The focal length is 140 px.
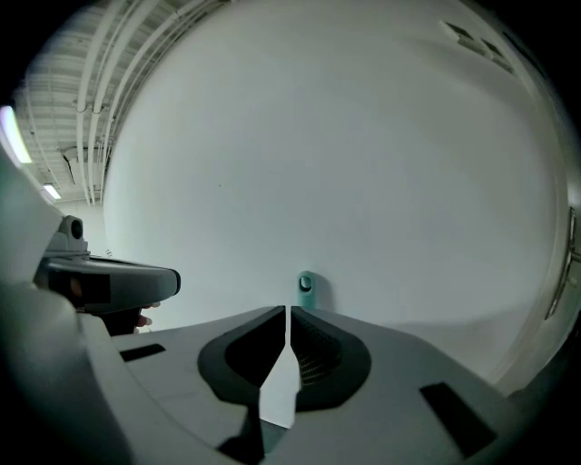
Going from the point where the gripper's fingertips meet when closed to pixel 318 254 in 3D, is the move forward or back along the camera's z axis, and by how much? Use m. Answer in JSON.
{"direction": "forward", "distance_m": 0.055}

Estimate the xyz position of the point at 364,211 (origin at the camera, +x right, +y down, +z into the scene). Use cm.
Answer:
(8.2, -2.6, 13.7)

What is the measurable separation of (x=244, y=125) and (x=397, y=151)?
21.0 cm

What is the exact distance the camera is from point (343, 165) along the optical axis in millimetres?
138

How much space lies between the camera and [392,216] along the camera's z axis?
0.127 m

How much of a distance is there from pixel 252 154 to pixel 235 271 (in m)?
0.177

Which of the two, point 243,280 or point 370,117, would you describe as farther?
point 243,280

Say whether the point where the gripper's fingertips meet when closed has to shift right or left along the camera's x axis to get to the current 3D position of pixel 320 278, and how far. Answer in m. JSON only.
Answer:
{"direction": "right", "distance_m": 0.046}

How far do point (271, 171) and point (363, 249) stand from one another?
0.147 m

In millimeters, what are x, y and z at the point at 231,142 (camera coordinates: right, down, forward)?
(-91, -146, 183)

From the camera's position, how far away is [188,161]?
22.2cm

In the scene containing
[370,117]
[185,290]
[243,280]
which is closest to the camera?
[370,117]

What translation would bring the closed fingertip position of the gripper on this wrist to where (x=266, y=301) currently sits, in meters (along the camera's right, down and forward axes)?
(-0.028, 0.049, 0.087)

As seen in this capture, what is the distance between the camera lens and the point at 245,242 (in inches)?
7.70

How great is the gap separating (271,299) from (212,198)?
0.188m

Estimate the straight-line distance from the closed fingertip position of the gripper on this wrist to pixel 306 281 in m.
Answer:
0.063

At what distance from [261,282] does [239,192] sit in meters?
0.136

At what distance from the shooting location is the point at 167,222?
254mm

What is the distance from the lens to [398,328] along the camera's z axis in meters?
0.133

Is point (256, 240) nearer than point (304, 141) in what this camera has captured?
No

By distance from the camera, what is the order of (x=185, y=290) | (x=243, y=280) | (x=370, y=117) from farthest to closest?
(x=185, y=290)
(x=243, y=280)
(x=370, y=117)

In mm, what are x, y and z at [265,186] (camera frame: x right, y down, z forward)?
(-32, -63, 173)

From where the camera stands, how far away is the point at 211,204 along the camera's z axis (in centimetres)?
21.1

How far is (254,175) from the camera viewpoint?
177 millimetres

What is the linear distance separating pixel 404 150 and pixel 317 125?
0.347 ft

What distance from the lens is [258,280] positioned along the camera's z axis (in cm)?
19.5
